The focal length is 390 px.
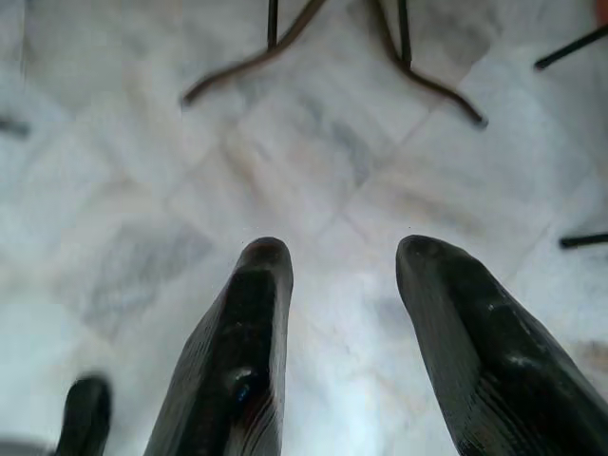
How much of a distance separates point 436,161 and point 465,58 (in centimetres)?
26.8

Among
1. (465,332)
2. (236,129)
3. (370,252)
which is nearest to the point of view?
(465,332)

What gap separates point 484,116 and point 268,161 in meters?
0.476

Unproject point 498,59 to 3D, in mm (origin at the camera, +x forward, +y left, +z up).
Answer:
(852, -432, 368)

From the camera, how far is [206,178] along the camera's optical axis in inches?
29.01

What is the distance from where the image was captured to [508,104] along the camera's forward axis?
83.3 centimetres

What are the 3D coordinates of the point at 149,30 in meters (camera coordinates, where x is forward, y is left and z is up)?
(0.856, 0.347, 0.433)

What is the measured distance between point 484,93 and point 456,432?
903 millimetres

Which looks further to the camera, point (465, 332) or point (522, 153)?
point (522, 153)

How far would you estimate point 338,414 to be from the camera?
60.9cm

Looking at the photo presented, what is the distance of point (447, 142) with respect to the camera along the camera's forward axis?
0.801 metres

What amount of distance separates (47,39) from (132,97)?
10.10 inches

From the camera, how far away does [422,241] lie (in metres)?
0.093

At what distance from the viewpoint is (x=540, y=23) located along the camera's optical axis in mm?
871

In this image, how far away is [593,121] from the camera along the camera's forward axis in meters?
0.837

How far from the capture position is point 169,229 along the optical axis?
69.9 cm

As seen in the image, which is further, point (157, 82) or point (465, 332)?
point (157, 82)

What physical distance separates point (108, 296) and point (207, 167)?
0.291 meters

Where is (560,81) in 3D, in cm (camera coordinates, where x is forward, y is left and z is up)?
(84.7, -56.9, 31.7)

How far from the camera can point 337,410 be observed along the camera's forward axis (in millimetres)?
610

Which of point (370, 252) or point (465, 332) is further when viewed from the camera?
point (370, 252)

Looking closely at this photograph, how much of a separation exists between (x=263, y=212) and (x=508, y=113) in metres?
0.575

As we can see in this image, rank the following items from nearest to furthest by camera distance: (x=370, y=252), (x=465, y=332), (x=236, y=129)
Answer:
(x=465, y=332), (x=370, y=252), (x=236, y=129)
